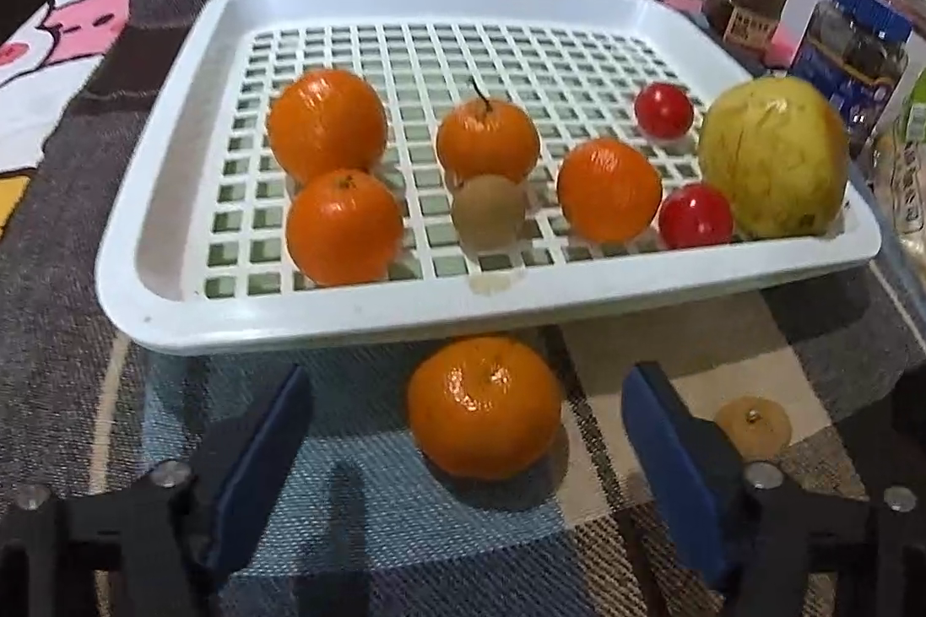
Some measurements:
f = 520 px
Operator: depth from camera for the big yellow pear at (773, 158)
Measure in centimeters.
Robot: Around 16.9 centimeters
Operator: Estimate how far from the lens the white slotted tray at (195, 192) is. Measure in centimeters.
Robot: Around 18.2 centimeters
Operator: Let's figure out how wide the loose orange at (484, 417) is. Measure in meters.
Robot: Around 0.040 meters
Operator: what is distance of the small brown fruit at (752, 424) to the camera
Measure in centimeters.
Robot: Around 13.0 centimeters
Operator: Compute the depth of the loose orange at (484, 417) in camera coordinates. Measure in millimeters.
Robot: Around 120 millimeters
